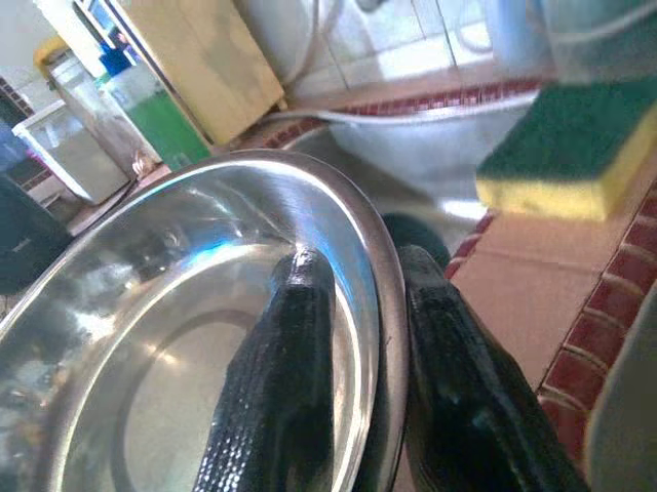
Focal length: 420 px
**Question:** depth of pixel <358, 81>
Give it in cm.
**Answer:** About 59.7cm.

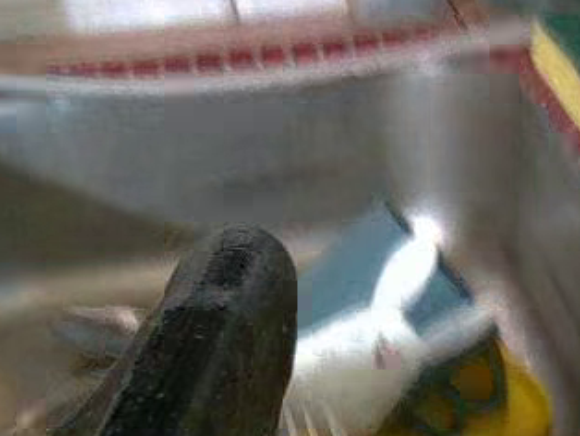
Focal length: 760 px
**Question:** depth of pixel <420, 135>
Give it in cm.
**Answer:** About 47.0cm.

